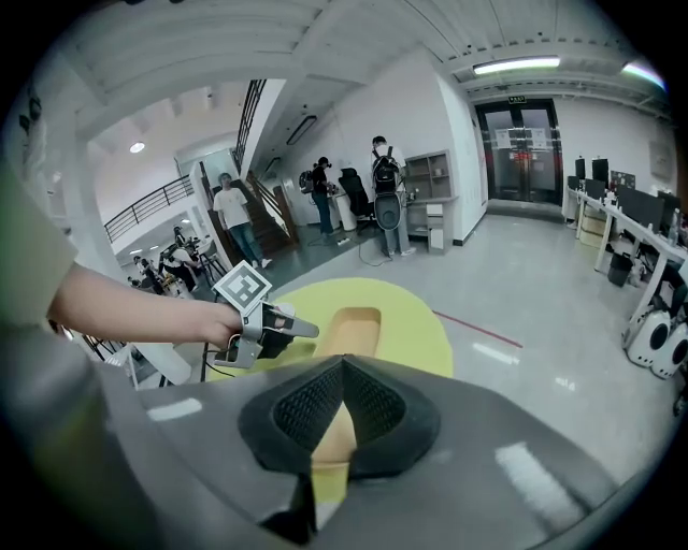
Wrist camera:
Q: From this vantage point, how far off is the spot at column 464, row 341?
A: 0.91 metres
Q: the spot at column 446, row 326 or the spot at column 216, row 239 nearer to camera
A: The spot at column 446, row 326
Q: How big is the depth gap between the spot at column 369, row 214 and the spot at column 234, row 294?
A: 2.44 metres
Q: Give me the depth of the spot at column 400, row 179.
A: 1.68 metres
